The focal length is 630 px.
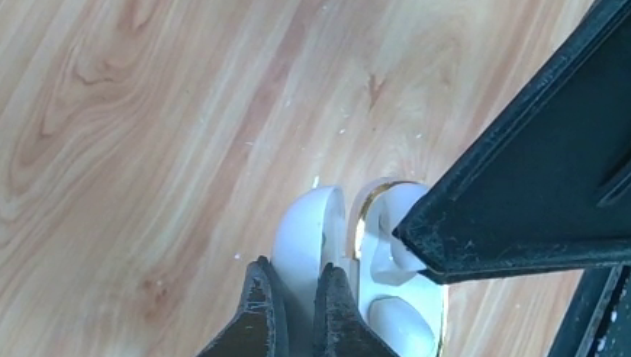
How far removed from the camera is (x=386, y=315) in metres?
0.15

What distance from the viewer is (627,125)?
115 mm

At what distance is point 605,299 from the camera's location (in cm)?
47.1

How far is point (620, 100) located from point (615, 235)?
0.081 feet

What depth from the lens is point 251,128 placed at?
0.41 metres

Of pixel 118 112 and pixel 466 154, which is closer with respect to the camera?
pixel 466 154

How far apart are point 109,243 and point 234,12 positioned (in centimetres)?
16.6

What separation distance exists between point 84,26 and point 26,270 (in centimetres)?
15.1

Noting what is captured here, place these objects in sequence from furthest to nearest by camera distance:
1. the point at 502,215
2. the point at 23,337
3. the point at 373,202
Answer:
the point at 23,337 → the point at 373,202 → the point at 502,215

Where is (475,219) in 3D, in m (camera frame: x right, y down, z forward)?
(0.030, 0.008, 0.118)

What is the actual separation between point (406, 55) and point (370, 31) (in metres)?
0.03

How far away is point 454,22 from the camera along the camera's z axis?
0.44 meters

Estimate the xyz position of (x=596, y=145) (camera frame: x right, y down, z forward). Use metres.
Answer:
(0.052, -0.006, 0.116)

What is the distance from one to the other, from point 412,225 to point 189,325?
303mm

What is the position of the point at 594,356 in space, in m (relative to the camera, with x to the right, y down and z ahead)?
(0.209, 0.134, 0.466)

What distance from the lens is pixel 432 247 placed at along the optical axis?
119 mm

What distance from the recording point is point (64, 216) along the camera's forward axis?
1.237 ft

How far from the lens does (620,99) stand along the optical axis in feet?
0.38

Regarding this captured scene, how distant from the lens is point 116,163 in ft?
1.26

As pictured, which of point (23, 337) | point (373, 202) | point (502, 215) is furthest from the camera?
point (23, 337)

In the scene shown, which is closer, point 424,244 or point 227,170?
point 424,244

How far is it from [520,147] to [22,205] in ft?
1.09

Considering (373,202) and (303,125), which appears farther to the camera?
(303,125)
